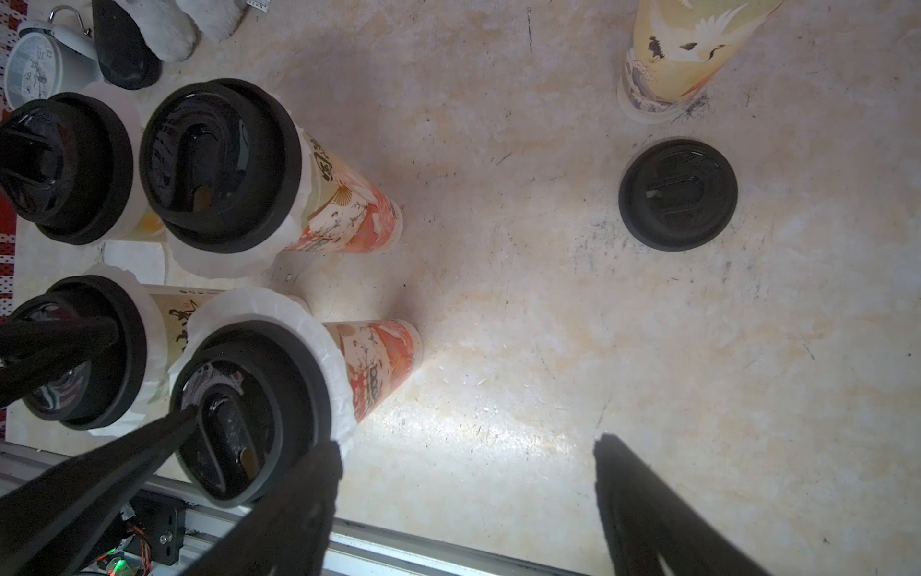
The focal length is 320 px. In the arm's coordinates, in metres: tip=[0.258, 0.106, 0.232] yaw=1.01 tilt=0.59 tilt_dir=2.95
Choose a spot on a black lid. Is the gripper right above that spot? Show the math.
Black lid: at (679, 188)
Spot straight below the gripper: (519, 360)
Gap right in the picture ≈ 0.134 m
Gap up in the picture ≈ 0.140 m
Picture right, in the arm's axes = (cos(yaw), sin(yaw)) = (cos(1.01), sin(1.01)) = (0.532, 0.847)
Picture up, in the arm's axes = (-sin(yaw), cos(yaw)) = (-0.847, 0.532)
Move = gap right · picture right + gap up · picture up = 0.134 · (0.532, 0.847) + 0.140 · (-0.847, 0.532) = (-0.047, 0.188) m
Target = tip + move = (0.258, 0.106) + (-0.047, 0.188) = (0.211, 0.294) m
Length of the move = √((-0.047)² + 0.188²) = 0.194 m
Lined up (within 0.02 m)? 0.194 ≥ 0.02, so no
